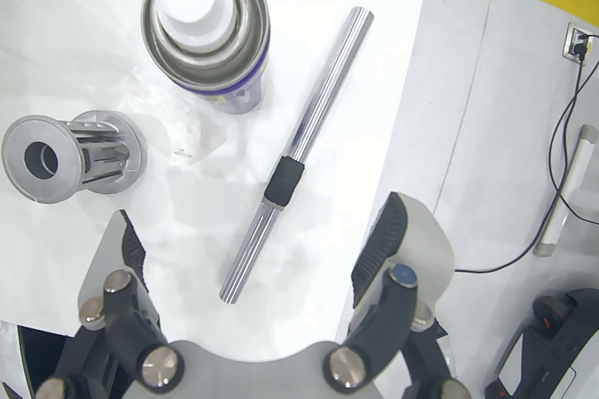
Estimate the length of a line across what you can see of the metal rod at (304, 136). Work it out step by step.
Real span ≈ 23.5 cm
Opposite edges: (226, 302), (366, 8)
Span in the image = √((366 - 226)² + (302 - 8)²) = 326 px
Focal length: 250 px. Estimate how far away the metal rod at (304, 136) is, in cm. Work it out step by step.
Distance = focal length × real span / span in the image = 250 × 23.5 / 326 = 18.0 cm
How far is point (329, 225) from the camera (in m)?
0.202
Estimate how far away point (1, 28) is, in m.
0.168
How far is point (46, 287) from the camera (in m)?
0.218
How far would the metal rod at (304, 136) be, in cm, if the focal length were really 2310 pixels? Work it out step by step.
Distance = focal length × real span / span in the image = 2310 × 23.5 / 326 = 166.5 cm
